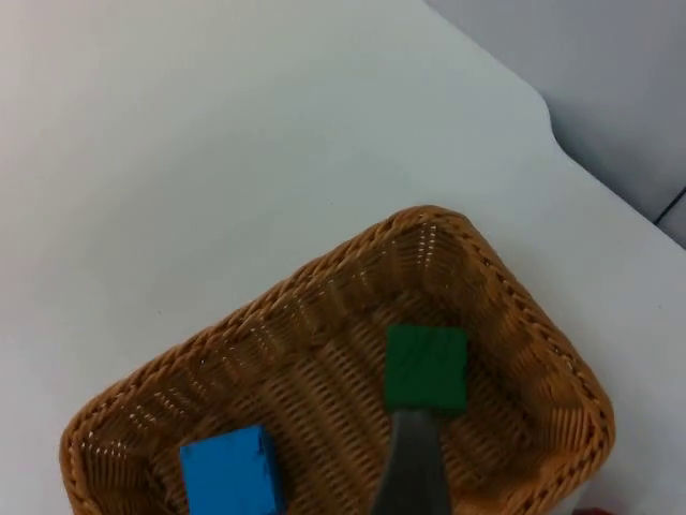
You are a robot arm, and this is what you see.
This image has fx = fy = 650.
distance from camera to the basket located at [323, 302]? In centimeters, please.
I'd estimate 43.7cm.
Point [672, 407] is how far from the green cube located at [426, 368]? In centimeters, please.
They're about 18.0cm apart.
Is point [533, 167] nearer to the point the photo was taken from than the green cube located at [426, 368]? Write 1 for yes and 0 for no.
0
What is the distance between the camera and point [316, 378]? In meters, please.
Depth: 0.450m.
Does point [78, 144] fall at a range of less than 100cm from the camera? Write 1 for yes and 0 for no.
1
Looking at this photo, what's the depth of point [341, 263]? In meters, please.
0.422m from the camera.
